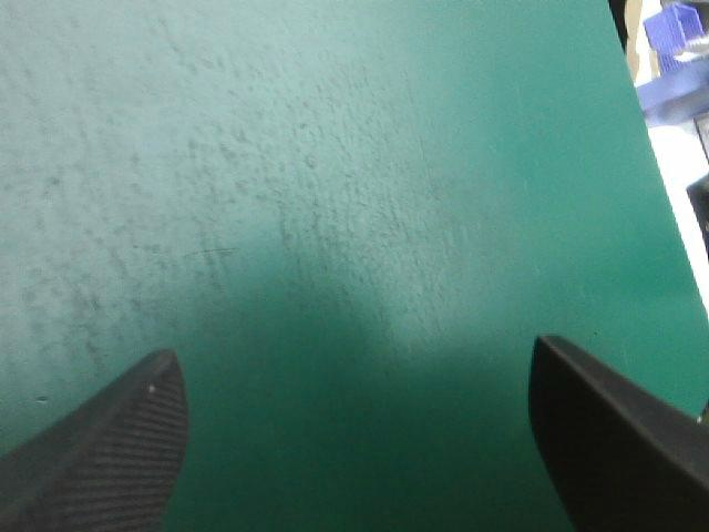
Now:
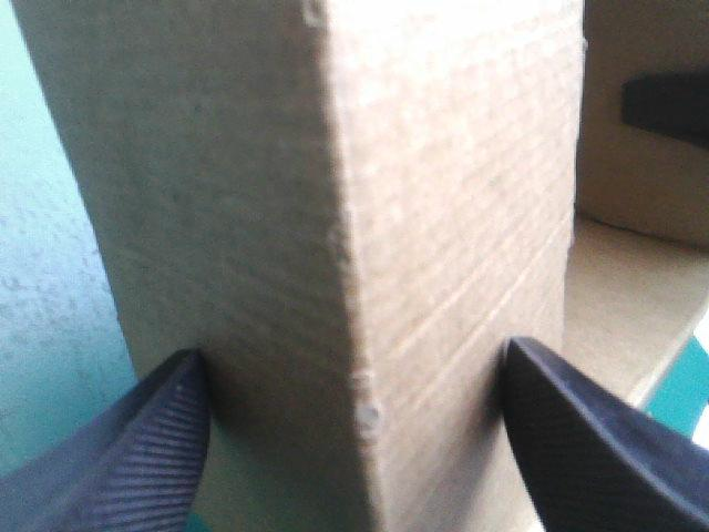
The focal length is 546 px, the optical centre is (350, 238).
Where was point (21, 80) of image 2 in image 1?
out of view
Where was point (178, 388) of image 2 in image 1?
on the gripper
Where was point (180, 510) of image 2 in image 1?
on the gripper
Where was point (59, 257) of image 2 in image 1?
[255, 120]
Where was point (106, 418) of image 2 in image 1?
on the gripper
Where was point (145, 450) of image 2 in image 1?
on the gripper
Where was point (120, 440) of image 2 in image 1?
on the gripper
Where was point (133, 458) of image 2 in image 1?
on the gripper
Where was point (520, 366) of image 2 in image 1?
on the gripper
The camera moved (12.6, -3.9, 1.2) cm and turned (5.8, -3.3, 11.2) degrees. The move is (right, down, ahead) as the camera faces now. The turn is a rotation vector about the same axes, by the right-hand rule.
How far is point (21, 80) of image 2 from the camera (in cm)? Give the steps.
Match in image 1: out of view, so can't triangulate
Estimated depth ≈ 36.5 cm
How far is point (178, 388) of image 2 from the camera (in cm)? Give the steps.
Match in image 1: it moves with the camera, so can't triangulate
Estimated depth ≈ 10.0 cm
